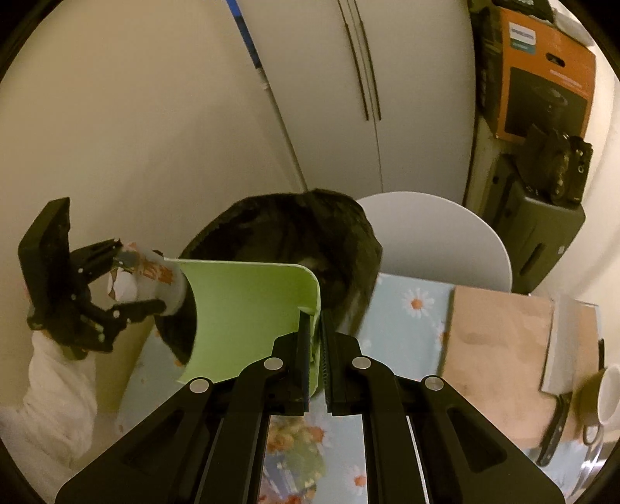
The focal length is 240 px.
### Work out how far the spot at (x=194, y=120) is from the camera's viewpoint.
21 inches

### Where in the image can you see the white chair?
(x=438, y=240)

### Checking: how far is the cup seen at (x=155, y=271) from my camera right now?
7 inches

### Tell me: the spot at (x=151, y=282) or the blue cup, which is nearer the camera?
I don't see the blue cup anywhere in the frame.

